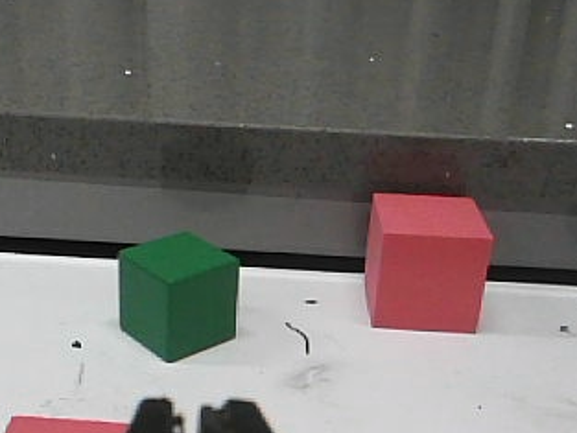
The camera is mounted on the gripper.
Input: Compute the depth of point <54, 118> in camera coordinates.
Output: That's 54.9 cm.
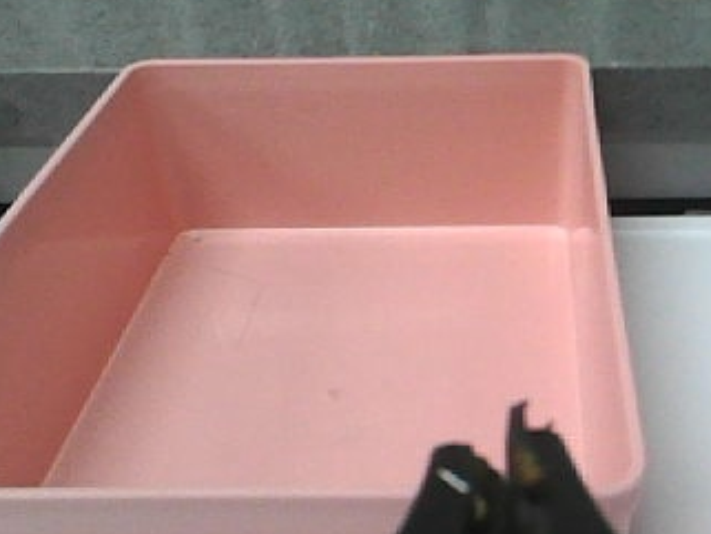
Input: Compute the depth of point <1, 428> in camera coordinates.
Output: That's 43.2 cm.
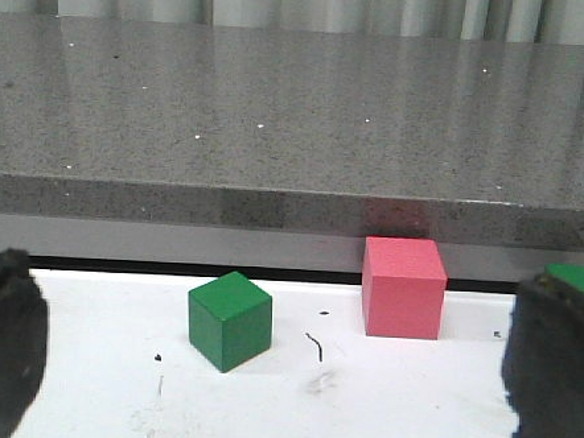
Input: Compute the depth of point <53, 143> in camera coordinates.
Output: That's 63.0 cm.
